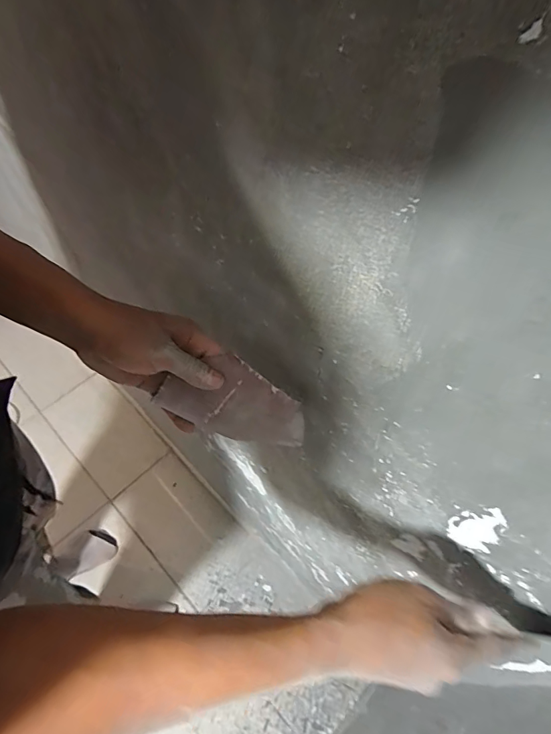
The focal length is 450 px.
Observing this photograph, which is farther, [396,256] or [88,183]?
[88,183]

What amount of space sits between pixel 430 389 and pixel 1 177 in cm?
86.7

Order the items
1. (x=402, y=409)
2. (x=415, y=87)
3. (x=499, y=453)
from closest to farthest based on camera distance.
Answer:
(x=415, y=87) < (x=499, y=453) < (x=402, y=409)

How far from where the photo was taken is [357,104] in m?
0.203

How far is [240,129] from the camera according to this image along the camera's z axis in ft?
0.892

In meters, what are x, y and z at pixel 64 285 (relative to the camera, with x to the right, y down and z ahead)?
(-0.175, -0.068, 0.373)

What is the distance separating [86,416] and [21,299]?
3.761 ft

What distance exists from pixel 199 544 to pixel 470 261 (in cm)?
122.0

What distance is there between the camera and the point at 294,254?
307 mm

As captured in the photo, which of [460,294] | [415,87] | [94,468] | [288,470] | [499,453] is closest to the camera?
[415,87]

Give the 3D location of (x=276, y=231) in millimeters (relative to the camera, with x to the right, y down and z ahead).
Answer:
(0, -92, 307)

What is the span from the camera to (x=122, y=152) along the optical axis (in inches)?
16.13

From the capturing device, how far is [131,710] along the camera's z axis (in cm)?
27.2

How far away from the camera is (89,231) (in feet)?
2.007

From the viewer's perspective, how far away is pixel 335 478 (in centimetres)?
50.4

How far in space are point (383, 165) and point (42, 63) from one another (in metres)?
0.388

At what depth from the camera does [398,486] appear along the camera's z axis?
40.1 centimetres

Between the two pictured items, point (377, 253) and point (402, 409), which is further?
point (402, 409)

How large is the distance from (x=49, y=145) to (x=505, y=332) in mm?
554

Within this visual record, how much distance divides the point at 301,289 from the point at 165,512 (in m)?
1.152

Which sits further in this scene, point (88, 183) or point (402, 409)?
point (88, 183)

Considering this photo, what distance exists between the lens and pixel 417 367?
0.926ft

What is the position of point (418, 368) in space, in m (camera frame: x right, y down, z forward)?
(0.090, 0.001, 0.282)
